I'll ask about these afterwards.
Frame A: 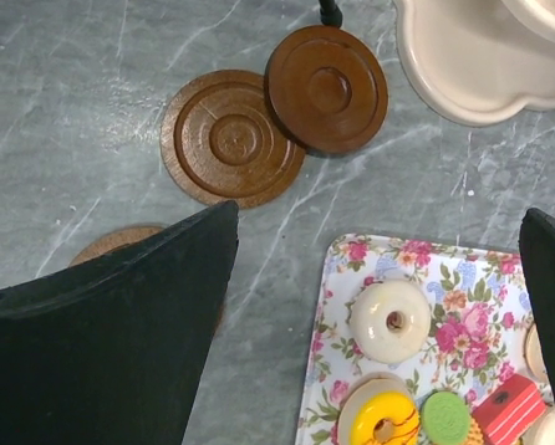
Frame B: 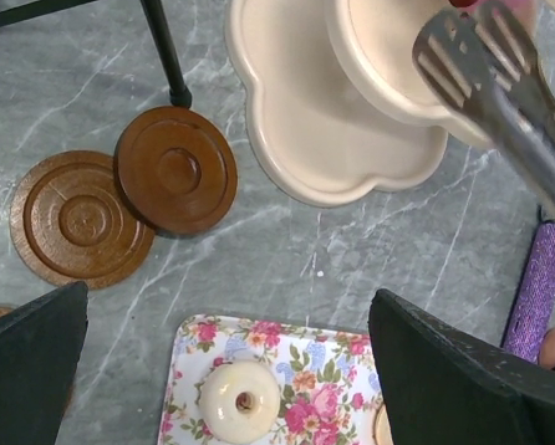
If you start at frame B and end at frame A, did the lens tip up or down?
down
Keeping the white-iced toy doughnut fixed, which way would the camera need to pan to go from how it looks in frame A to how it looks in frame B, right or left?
right
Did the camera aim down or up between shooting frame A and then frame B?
up
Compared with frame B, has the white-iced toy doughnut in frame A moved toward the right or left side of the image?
right
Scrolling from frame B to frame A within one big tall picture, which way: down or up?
down
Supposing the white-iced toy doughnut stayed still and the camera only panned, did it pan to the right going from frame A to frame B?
yes
